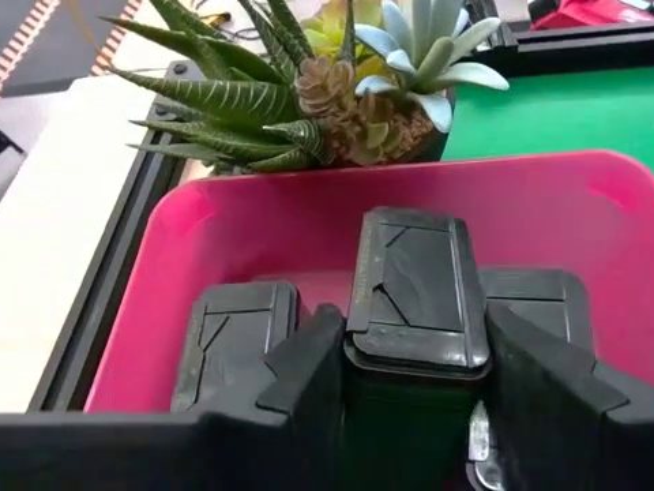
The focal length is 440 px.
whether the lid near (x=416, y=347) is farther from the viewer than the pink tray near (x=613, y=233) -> nope
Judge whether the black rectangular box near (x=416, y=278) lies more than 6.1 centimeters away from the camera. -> yep
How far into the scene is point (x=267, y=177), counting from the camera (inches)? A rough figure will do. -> 7 inches
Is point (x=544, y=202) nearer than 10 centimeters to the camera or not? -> nope
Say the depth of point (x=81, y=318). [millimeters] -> 239 millimeters
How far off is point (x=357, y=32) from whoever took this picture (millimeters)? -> 167 millimeters
